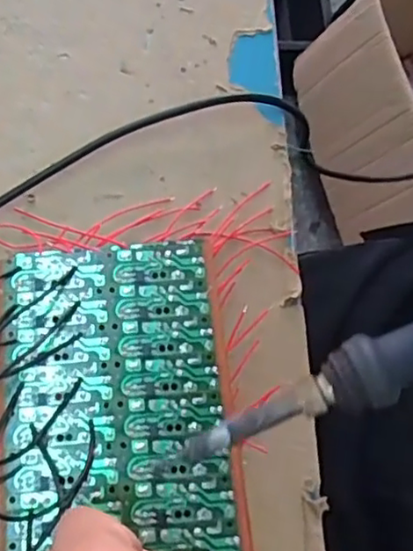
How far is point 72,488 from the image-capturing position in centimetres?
25.7

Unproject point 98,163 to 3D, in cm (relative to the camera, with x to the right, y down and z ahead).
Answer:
(-5.8, -6.0, 32.7)

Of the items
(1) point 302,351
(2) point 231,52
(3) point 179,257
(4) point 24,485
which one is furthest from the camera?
(2) point 231,52

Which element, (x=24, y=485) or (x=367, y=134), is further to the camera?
(x=367, y=134)

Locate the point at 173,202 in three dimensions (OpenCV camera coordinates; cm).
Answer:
(-1.8, -3.9, 33.0)

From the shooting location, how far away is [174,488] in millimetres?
264

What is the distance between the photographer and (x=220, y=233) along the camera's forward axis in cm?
32.7

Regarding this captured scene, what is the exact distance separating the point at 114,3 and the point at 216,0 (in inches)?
2.47

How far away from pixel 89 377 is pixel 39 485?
4.5cm

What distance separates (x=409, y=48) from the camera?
3.750ft

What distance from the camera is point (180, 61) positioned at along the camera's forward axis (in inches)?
13.86

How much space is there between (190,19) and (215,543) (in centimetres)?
27.5

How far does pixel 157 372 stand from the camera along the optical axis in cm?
27.3

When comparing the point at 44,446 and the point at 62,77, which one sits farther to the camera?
the point at 62,77

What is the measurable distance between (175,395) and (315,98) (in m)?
0.797

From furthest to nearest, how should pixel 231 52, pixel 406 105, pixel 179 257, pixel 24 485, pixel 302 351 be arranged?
pixel 406 105
pixel 231 52
pixel 302 351
pixel 179 257
pixel 24 485

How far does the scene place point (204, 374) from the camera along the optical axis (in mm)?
275

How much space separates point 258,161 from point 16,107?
13.9 cm

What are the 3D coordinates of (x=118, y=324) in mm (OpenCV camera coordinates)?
(-39, 21, 275)

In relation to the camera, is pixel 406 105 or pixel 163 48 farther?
pixel 406 105

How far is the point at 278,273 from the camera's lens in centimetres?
32.6

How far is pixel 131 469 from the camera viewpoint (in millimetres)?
263

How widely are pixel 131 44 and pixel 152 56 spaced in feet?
0.048
